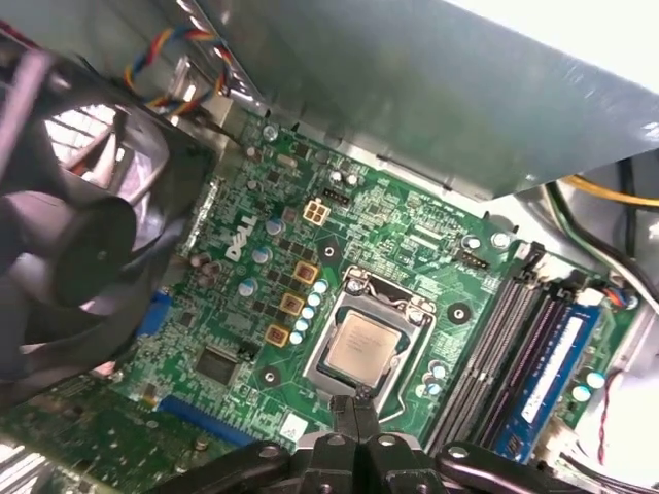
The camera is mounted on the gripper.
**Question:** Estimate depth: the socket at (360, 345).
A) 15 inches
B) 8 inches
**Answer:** B

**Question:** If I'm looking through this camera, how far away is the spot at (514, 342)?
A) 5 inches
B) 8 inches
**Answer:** B

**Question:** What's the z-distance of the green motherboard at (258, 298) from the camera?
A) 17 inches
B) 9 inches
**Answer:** B

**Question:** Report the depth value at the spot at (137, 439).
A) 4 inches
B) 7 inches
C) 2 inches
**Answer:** B

